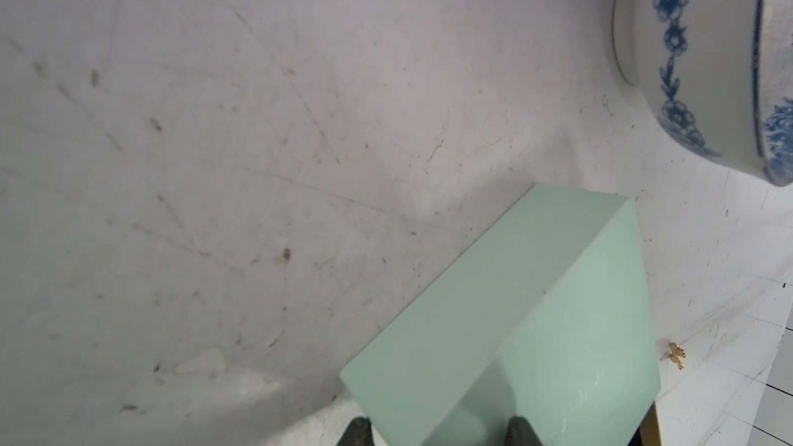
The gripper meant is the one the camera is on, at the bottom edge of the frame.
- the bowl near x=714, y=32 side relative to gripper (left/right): right
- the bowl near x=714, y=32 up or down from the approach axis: up
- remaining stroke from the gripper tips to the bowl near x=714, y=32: 4.5 centimeters
